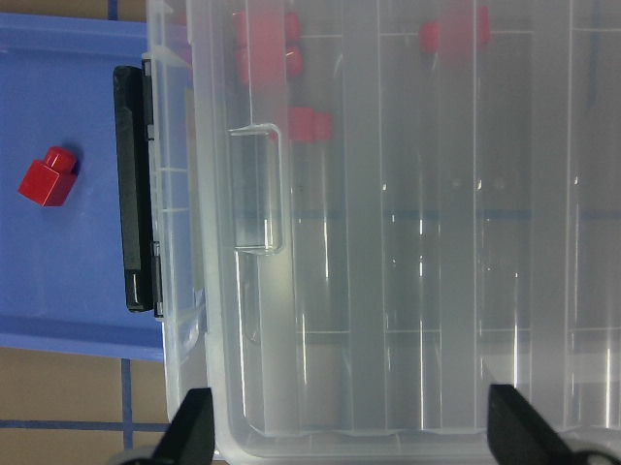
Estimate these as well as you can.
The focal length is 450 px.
Along the tool axis, the blue tray seen at <61, 259> sits beyond the tool tip by 31.9 centimetres.
Aligning the claw with the red block seen at <49, 181> in the tool frame takes 27.6 centimetres to the left and 7.7 centimetres up.
The along-axis distance from the fingertips to the red block seen at <49, 181> works out to 29.2 centimetres.
Measured sideways from the fingers, the position of the blue tray seen at <61, 259> is 28.4 centimetres to the left.
